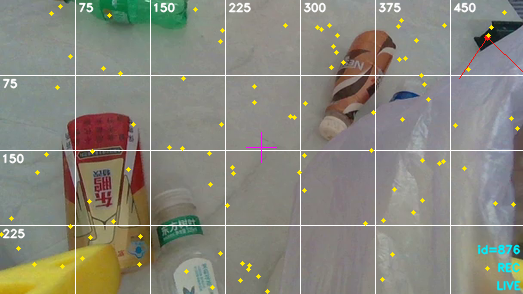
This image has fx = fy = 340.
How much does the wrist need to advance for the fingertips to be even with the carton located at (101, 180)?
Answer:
Approx. 16.9 cm
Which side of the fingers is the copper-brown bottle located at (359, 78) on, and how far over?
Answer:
11.2 cm to the right
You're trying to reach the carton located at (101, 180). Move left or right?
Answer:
Left
